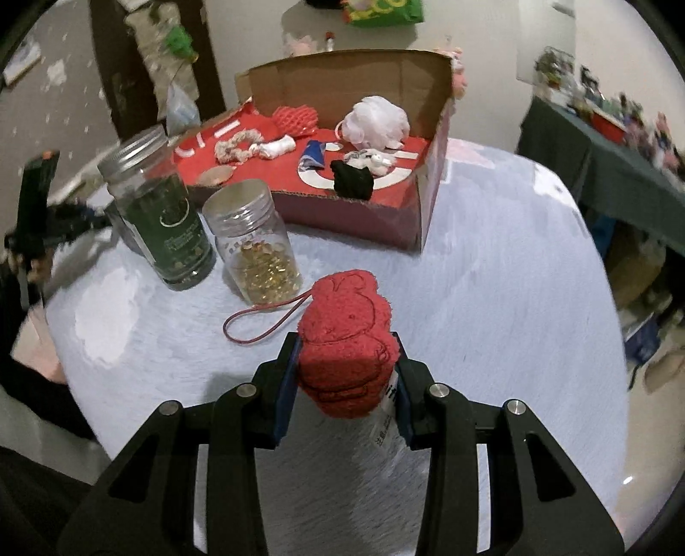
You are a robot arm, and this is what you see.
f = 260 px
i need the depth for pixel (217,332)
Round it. 0.16 m
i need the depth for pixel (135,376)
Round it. 0.14 m
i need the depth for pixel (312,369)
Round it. 0.09 m
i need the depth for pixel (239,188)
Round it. 0.14 m
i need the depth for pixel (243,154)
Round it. 0.34 m
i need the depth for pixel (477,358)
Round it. 0.14 m
